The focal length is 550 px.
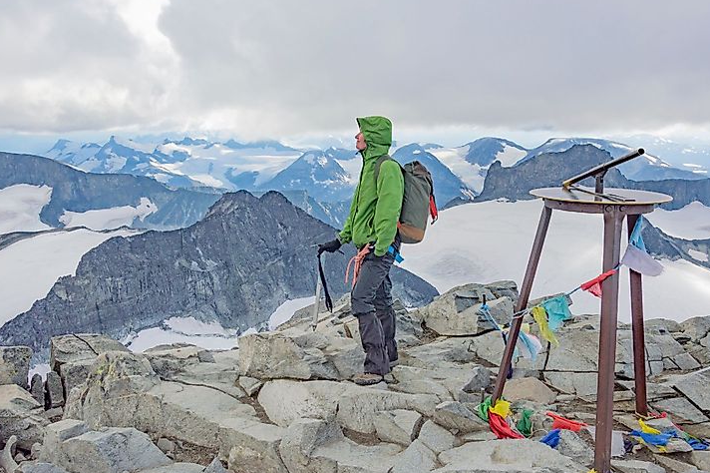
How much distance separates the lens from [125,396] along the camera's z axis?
798 centimetres

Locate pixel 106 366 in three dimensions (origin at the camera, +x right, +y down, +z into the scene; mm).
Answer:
(-3871, 2026, 8601)

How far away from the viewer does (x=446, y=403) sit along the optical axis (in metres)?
6.60

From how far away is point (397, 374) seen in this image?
8.42 meters

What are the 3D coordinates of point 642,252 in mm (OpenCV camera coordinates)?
(3195, 182, 6036)

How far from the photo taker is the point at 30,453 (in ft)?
25.6

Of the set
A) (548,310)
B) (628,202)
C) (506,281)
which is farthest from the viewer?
(506,281)

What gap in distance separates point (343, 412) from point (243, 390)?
2.17 meters

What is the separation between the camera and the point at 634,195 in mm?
6193

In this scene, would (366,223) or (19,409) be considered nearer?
(366,223)

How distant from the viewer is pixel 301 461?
6108mm

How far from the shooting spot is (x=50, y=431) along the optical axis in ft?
22.1

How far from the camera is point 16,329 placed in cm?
7006

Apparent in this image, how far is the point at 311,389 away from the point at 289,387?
0.39 meters

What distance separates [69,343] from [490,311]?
10.5 m

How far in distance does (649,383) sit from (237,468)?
6386 mm

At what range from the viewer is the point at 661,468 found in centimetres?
588

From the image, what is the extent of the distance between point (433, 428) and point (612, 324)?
2.34 meters

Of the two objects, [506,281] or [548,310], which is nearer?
[548,310]

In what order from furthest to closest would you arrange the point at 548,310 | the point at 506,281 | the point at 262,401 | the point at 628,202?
the point at 506,281
the point at 262,401
the point at 548,310
the point at 628,202

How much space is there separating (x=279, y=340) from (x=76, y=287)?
8021 cm

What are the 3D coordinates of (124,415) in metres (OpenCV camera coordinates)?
(-3.29, 2.56, 7.89)
